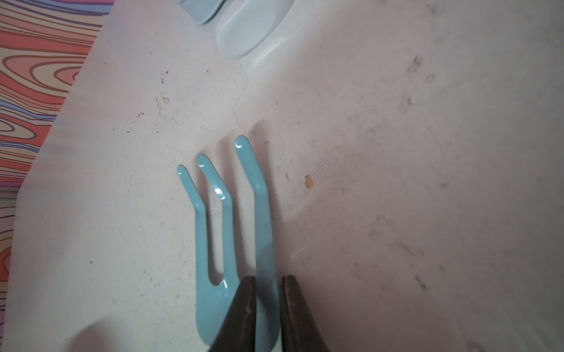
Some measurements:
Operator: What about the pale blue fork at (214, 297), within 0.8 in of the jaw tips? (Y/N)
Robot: N.
